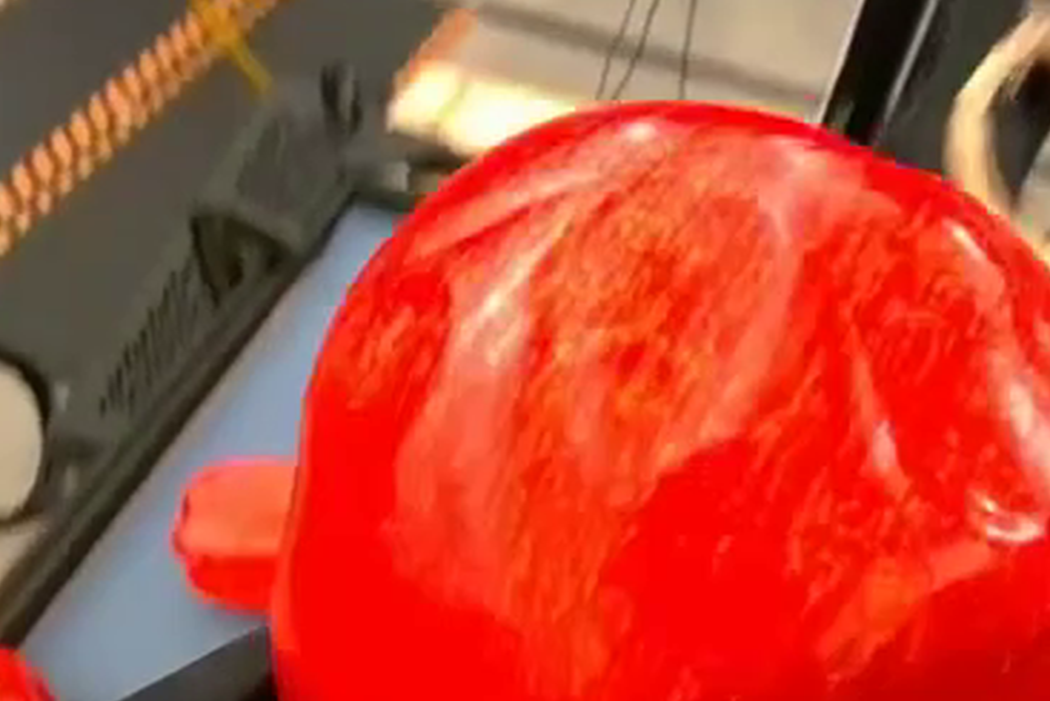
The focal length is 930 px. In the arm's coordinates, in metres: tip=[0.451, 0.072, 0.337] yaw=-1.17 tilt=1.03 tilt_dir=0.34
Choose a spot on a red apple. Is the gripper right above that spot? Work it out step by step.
Red apple: at (719, 539)
Going straight down, the gripper lands at: (668, 648)
Gap right in the image ≈ -0.005 m, ignoring height (the point only appears right of the landing spot because of the viewpoint)
Gap up in the image ≈ -0.017 m, ignoring height (the point only appears above the landing spot because of the viewpoint)
Image right, in the arm's axes = (cos(yaw), sin(yaw)) = (cos(-1.17), sin(-1.17)) = (0.390, -0.921)
Image up, in the arm's axes = (-sin(yaw), cos(yaw)) = (0.921, 0.390)
Move = gap right × image right + gap up × image up = -0.005 × (0.390, -0.921) + (-0.017) × (0.921, 0.390) = (-0.018, -0.002) m
New position = tip + move = (0.451, 0.072) + (-0.018, -0.002) = (0.433, 0.070) m
Length of the move = √((-0.018)² + (-0.002)²) = 0.018 m
Lined up (within 0.02 m)? 0.018 < 0.02, so yes
